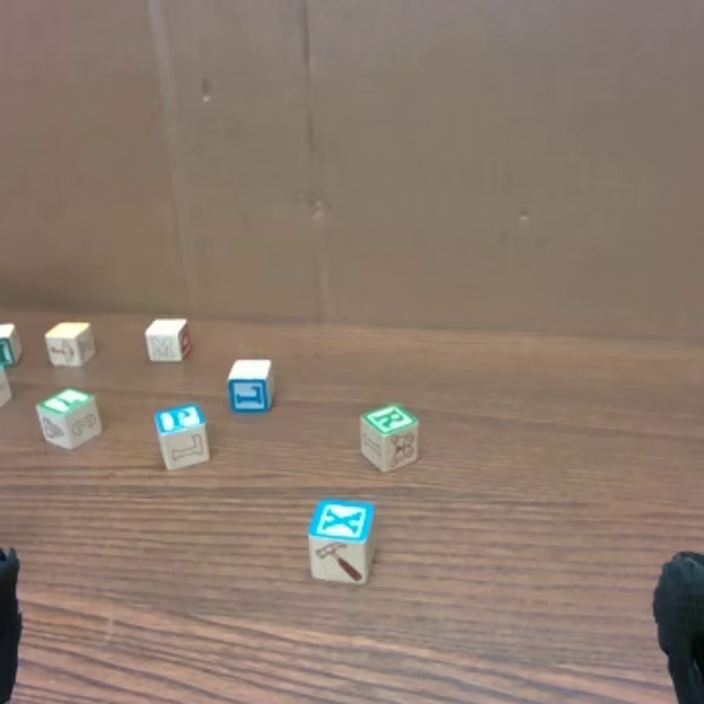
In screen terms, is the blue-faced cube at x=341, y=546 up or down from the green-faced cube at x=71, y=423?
down

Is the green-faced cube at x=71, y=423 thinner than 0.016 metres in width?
no

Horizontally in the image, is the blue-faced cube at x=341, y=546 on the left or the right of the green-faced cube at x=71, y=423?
right

